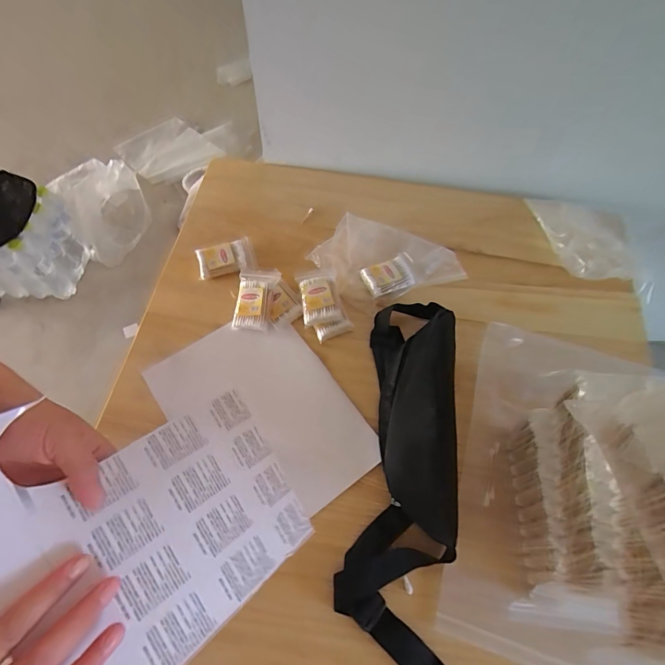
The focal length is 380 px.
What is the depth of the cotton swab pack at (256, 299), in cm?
58.3
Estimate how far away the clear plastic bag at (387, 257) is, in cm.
61.1
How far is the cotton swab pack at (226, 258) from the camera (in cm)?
61.8
